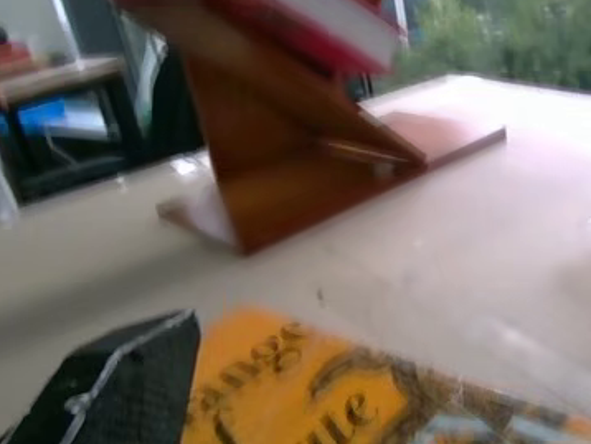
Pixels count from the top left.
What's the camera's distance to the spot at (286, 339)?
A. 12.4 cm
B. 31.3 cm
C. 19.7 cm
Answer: B. 31.3 cm
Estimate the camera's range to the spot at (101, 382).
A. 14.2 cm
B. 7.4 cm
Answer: B. 7.4 cm
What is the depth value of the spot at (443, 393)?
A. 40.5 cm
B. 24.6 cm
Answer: B. 24.6 cm
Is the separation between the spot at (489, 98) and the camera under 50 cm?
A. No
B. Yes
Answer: A. No
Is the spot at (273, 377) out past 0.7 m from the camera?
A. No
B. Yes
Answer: A. No
